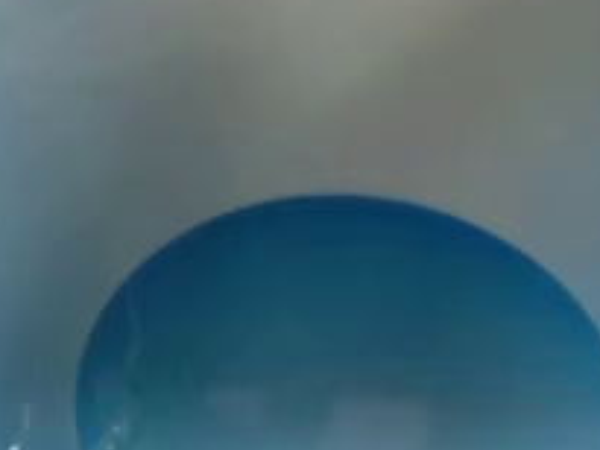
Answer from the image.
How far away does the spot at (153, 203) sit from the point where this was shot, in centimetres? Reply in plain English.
The depth is 7.4 centimeters.
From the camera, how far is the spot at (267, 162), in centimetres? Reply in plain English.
The spot at (267, 162) sits about 7.1 centimeters away.
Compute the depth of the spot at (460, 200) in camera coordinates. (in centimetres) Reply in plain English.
It's 7.0 centimeters away.
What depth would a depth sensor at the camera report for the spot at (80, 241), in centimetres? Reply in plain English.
7.6 centimeters or so.
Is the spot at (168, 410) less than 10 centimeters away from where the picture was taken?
yes
